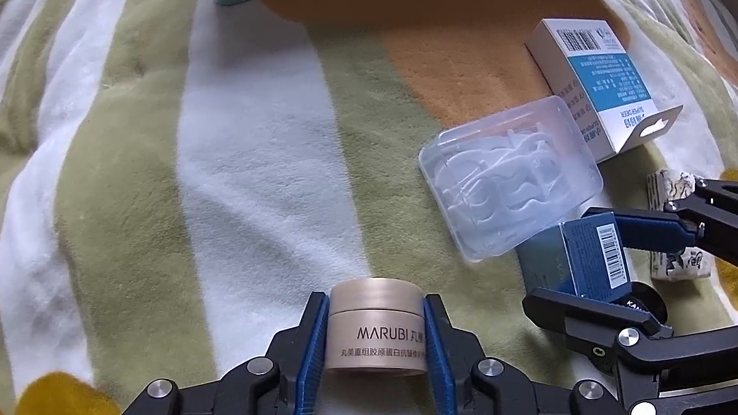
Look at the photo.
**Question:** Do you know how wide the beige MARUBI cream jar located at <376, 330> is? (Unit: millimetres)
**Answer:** 31 millimetres.

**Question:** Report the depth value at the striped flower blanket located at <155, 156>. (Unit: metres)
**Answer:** 0.145 metres.

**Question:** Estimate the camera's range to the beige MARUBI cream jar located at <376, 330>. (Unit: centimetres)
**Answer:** 9.9 centimetres.

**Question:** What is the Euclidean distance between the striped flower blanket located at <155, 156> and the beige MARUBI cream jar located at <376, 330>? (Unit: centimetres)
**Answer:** 13.8 centimetres.

